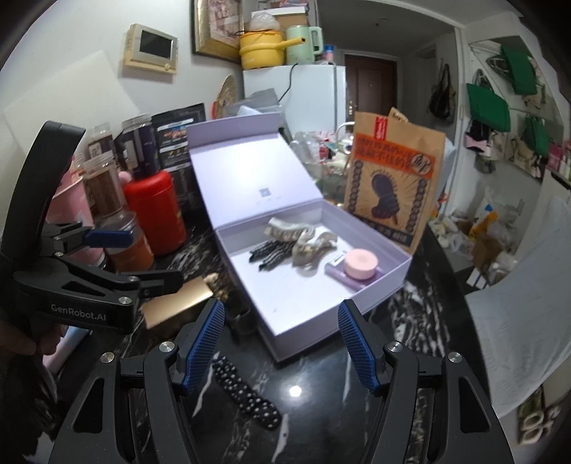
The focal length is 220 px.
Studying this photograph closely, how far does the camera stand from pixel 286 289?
31.8cm

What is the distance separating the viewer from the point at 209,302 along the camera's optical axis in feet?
0.36

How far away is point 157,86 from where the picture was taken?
1.586 feet

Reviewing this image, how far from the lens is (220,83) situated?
0.82 m

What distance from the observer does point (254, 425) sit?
16.5 centimetres

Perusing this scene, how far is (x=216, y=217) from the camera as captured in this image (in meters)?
0.36

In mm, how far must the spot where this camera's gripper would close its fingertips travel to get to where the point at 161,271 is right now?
87

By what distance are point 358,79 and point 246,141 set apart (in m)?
3.67

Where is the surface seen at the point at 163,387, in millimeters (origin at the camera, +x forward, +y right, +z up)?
(53, -38, -47)

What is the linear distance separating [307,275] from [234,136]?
1.157 ft

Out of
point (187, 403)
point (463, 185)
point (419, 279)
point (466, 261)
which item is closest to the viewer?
point (187, 403)

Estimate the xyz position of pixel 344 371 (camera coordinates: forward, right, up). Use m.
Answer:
(0.212, 0.071, -0.145)

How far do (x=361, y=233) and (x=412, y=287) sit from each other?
0.421 feet

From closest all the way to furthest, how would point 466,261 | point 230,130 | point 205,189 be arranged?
point 205,189, point 230,130, point 466,261

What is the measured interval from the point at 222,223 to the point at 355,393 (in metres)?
0.32

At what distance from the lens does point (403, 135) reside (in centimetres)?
26.5

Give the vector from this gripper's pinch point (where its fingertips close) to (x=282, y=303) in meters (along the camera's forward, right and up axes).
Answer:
(0.168, 0.001, -0.046)

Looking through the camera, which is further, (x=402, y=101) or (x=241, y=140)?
(x=402, y=101)

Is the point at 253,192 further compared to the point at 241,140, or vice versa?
the point at 241,140

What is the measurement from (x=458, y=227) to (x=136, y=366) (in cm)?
230.0

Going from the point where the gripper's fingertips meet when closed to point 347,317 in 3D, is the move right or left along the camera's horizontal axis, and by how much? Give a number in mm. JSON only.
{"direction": "right", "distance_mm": 32}

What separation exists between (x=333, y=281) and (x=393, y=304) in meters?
0.10

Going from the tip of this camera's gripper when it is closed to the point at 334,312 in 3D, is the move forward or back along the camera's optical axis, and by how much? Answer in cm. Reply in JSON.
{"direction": "forward", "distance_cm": 9.8}

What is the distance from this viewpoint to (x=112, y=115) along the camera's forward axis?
343 mm

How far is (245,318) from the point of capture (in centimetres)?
23.9

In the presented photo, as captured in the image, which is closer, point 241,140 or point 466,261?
point 241,140

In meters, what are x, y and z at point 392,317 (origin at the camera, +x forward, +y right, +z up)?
(0.265, 0.153, -0.102)
